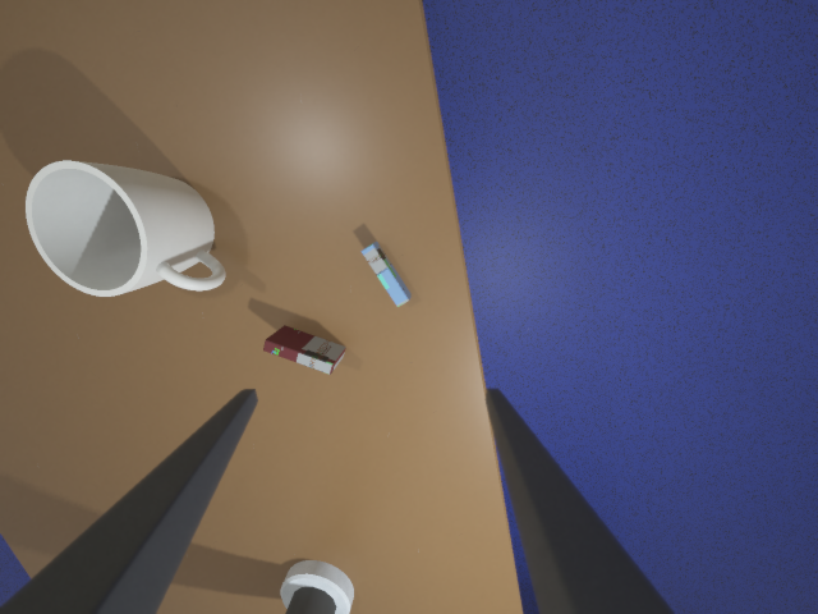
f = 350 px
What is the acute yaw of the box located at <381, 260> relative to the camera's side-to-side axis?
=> 57°.
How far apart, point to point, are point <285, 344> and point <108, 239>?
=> 177 millimetres.
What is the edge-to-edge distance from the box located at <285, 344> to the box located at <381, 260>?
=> 72 millimetres.
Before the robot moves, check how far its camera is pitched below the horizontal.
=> 70°.
